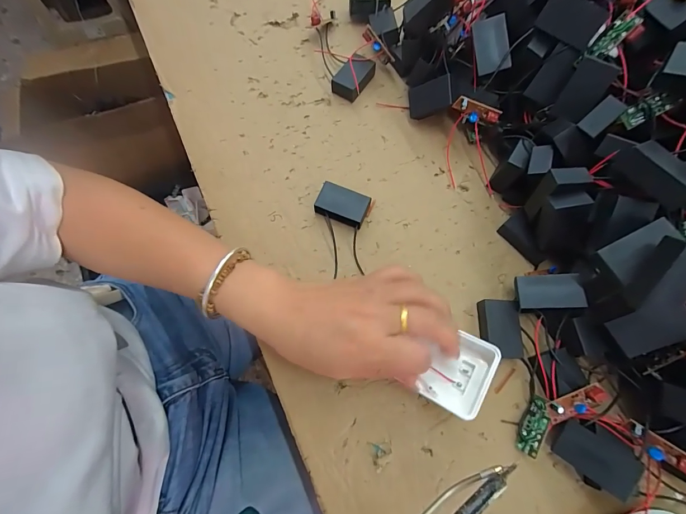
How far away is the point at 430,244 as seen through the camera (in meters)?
0.315

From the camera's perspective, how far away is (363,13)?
0.391 metres

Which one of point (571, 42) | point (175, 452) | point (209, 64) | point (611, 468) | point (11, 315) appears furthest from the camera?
point (209, 64)

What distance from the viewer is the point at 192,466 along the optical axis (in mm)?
362

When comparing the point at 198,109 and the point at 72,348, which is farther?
the point at 198,109

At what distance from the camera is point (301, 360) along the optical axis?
224mm

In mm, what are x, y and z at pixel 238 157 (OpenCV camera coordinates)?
(-108, -103, 341)

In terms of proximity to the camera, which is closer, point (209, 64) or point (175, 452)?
point (175, 452)

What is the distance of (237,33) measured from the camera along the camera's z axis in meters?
0.395

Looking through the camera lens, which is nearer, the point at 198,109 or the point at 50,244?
the point at 50,244

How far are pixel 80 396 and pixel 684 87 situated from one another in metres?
0.477

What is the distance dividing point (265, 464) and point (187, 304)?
0.713 ft

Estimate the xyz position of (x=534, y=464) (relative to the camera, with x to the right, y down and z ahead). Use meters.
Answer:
(0.150, 0.162, 0.256)

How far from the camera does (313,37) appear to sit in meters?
0.394

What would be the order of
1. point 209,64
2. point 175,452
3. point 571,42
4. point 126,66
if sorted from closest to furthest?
point 571,42 → point 175,452 → point 209,64 → point 126,66

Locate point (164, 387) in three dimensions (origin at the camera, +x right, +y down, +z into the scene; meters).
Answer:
(-0.187, 0.137, 0.344)

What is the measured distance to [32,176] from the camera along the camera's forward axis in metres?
0.226

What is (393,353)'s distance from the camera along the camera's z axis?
205 millimetres

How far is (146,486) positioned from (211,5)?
532 millimetres

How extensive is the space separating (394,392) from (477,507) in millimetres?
111

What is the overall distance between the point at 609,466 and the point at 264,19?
0.547 metres

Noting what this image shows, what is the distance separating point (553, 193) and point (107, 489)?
37.5 cm

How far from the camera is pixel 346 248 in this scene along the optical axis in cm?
31.2
